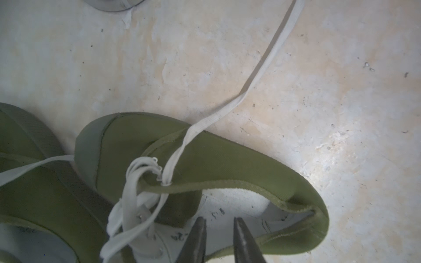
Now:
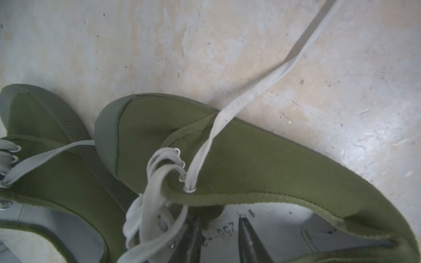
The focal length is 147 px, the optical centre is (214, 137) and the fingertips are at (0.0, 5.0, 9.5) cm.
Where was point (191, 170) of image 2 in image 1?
[167, 169]
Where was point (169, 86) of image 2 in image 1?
[150, 106]
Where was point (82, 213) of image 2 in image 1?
[55, 229]
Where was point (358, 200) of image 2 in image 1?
[292, 186]
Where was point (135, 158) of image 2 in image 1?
[117, 167]
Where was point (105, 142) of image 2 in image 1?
[86, 155]
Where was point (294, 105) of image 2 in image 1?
[250, 122]
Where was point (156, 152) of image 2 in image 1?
[135, 160]
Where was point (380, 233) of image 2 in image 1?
[306, 207]
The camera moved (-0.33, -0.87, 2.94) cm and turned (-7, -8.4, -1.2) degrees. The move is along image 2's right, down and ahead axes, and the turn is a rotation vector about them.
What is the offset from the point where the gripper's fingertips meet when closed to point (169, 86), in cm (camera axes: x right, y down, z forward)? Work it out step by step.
In image 1: (150, 106)
Lens distortion: small
Corrected for the turn = (150, 106) rotated by (7, 8.4, 1.2) degrees = (173, 88)
Parallax in x = 173 - 169 = 4 px, too small to triangulate
Depth ≈ 15.3 cm
Right of the camera ≈ -4.7 cm
Down from the camera ≈ -5.0 cm
Offset = (right, down, depth) - fingertips = (-4.7, -5.0, 15.3) - (0.0, 5.0, 9.5) = (-4.7, -10.0, 5.8) cm
Would the fingertips close on that exact spot? no
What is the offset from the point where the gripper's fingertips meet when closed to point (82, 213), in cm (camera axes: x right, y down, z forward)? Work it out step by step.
In image 1: (55, 229)
Lens distortion: small
Corrected for the turn = (55, 229) rotated by (7, 8.4, 1.2) degrees = (101, 194)
Parallax in x = 101 - 82 = 19 px
Pixels from centre = 101 - 214 = -113 px
Depth = (focal length · move right - pixels from centre · move ahead) / parallax = (147 · (-0.33) - (-113) · 2.94) / 19 = (-48.51 - (-332.22)) / 19 = 283.71 / 19 = 14.9 cm
Right of the camera ≈ -13.4 cm
Down from the camera ≈ 7.2 cm
Offset = (right, down, depth) - fingertips = (-13.4, 7.2, 14.9) - (0.0, 5.0, 9.5) = (-13.4, 2.2, 5.4) cm
Would the fingertips close on that exact spot? no
